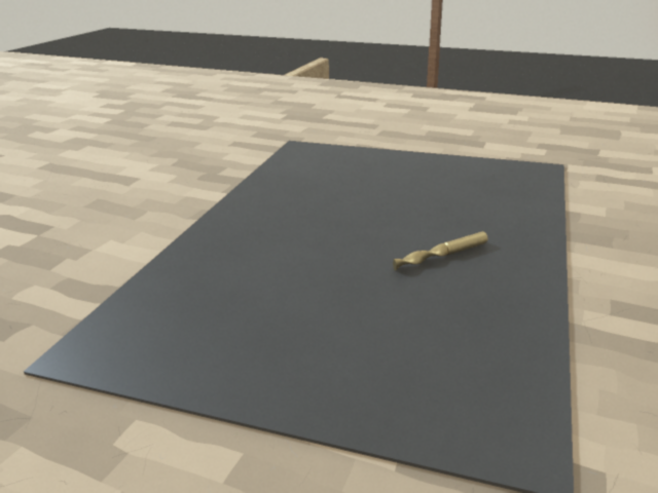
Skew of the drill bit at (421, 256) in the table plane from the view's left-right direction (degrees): 28
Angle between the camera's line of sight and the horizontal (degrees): 29
